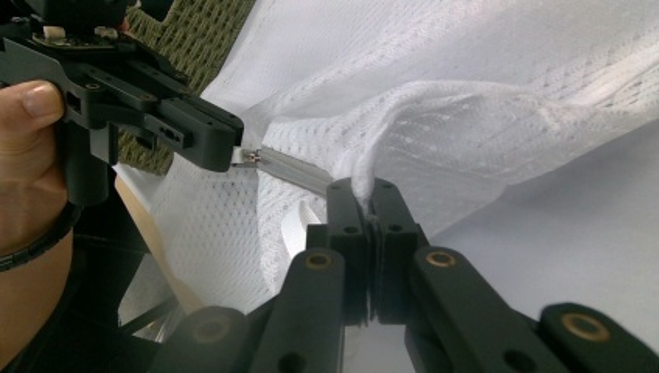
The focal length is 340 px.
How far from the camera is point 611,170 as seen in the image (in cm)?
12.9

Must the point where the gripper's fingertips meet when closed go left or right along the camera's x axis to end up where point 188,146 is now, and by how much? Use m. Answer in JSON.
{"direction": "left", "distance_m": 0.077}

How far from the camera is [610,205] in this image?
0.416 feet

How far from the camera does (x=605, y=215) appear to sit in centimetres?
12.7

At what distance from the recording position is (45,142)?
0.205 m

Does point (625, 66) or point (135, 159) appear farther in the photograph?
point (135, 159)

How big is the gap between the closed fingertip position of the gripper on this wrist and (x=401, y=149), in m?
0.040

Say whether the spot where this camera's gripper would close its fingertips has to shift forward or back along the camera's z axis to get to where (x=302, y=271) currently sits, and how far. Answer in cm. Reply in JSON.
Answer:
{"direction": "back", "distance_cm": 4.5}

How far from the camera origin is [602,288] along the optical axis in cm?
12.1

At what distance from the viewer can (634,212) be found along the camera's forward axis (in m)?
0.122

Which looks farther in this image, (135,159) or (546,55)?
(135,159)

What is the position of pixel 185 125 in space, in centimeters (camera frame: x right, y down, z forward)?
(-6.9, -3.0, 16.3)

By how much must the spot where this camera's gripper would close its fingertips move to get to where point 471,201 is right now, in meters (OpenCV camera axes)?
(0.053, 0.000, 0.034)

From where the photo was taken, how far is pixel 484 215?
152 mm

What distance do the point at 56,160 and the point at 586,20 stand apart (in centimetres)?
31.3

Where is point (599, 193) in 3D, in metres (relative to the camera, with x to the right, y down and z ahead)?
(0.104, 0.003, 0.129)

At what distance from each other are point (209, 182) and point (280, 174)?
0.575 ft

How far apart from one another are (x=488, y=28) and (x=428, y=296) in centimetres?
17.5

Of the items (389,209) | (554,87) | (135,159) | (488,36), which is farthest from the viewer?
(135,159)

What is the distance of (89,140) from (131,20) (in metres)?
0.190

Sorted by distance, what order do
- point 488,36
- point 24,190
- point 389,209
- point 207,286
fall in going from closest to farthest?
point 389,209
point 488,36
point 24,190
point 207,286

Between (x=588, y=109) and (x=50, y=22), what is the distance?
263 mm

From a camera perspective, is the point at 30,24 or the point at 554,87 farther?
the point at 30,24

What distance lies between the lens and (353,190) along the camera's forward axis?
107 mm

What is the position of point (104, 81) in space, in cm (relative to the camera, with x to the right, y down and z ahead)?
(-11.2, -5.2, 16.7)

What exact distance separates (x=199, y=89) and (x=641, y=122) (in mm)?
387

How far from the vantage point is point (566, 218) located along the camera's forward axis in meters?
0.134
